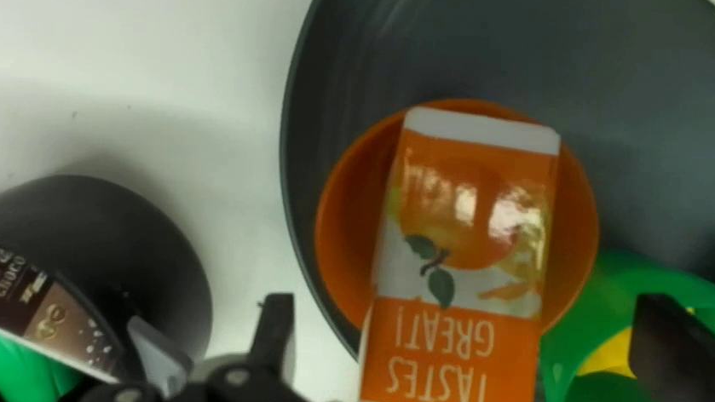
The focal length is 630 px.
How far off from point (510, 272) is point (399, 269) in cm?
2.7

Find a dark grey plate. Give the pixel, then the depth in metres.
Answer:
[441, 55], 0.242 metres

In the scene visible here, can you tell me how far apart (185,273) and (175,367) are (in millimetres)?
53

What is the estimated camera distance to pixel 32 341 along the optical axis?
0.714ft

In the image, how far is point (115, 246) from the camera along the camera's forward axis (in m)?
0.210

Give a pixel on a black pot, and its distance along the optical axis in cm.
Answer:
[132, 216], 23.3 cm

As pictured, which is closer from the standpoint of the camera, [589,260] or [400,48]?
[589,260]

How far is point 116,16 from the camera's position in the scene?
0.249 m

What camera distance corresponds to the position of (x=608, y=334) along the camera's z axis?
18.7 cm

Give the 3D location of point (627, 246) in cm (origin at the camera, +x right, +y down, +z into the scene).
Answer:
(11.0, 1.9, 25.9)

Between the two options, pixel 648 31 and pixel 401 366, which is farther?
pixel 648 31

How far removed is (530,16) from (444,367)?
14.7 centimetres

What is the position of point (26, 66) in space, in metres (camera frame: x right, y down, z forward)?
(-0.135, -0.055, 0.255)

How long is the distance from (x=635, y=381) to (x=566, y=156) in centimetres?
12.2

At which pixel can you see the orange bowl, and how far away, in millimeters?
(347, 216), 186 millimeters

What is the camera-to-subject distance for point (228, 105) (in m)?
0.255

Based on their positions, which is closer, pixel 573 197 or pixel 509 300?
pixel 509 300

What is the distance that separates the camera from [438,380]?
147 mm

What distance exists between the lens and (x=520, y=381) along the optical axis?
0.146 metres

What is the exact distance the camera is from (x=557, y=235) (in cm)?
17.5
